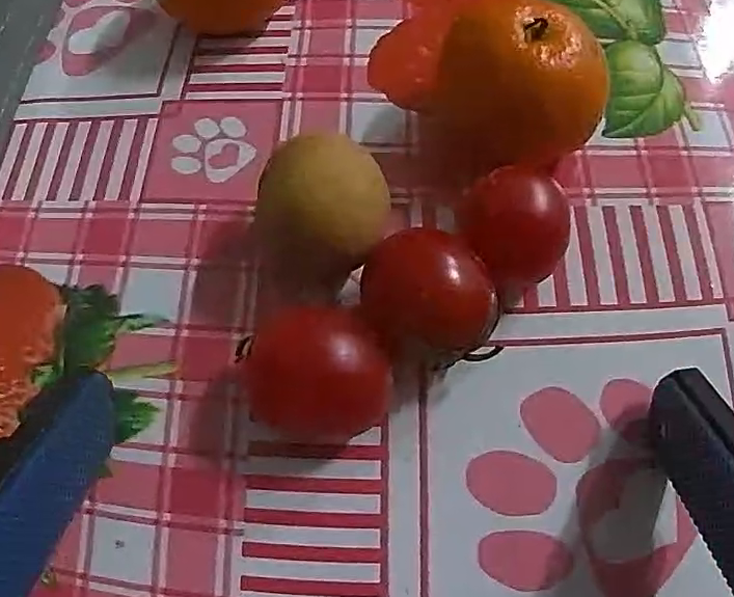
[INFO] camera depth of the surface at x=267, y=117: 14.3 cm.
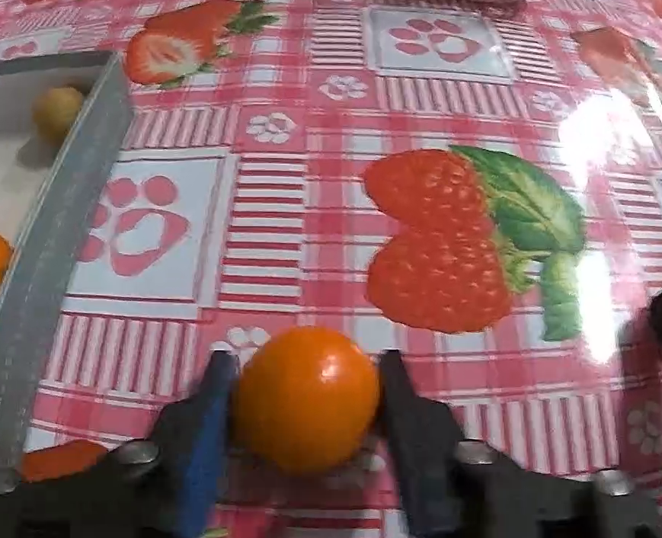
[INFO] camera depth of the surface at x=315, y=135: 17.8 cm.
